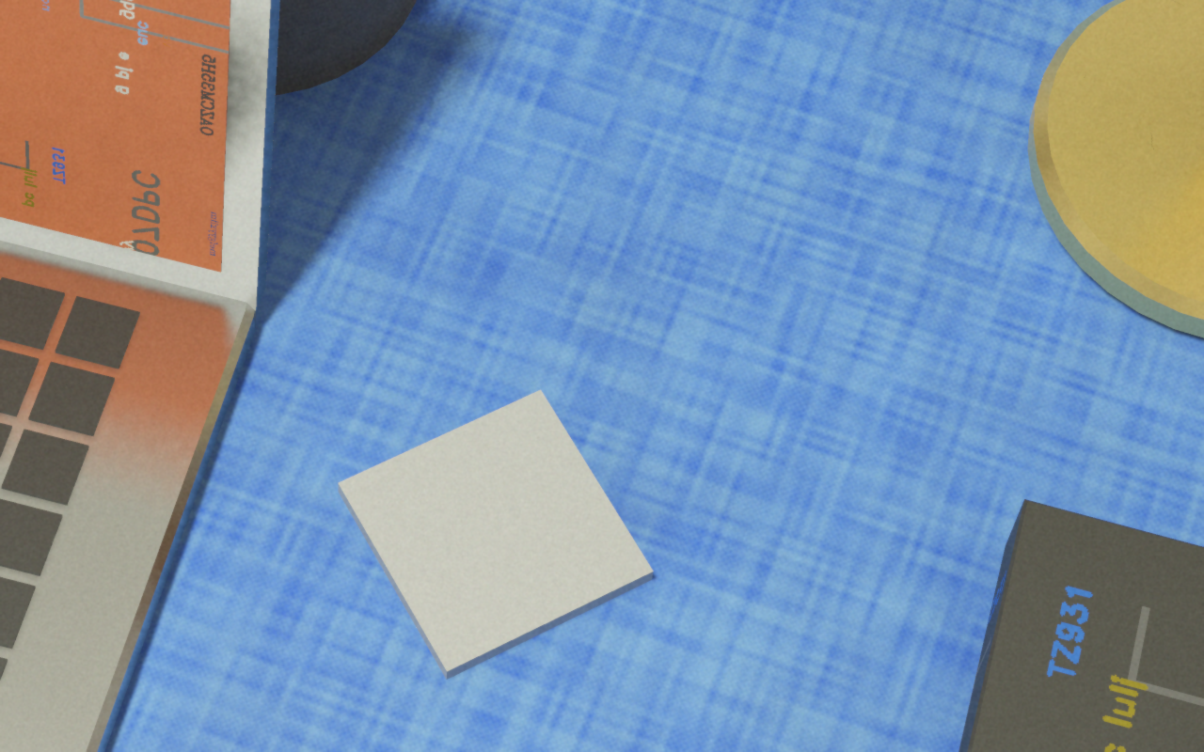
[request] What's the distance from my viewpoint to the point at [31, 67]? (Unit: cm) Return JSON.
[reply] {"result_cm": 70.3}
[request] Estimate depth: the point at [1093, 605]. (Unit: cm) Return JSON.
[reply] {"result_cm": 70.4}
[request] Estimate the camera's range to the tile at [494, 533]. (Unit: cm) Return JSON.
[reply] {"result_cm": 72.8}
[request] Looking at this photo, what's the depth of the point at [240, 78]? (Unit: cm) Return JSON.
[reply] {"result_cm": 69.1}
